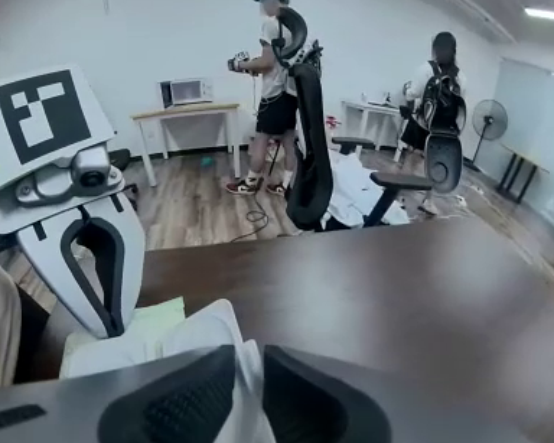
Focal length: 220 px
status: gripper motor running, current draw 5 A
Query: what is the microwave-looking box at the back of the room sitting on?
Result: it's on top of a small light wood table against the wall.
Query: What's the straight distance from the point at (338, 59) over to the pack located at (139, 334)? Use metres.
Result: 3.59
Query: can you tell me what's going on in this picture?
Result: a gripper is holding a white cloth at a dark table, with another gripper to the left and two people standing near office chairs and small tables in the room behind.
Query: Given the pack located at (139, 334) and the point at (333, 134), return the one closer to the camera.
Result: pack located at (139, 334)
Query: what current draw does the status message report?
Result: 5 A
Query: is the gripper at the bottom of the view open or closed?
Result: it looks mostly closed, with its jaws pinching some white cloth.
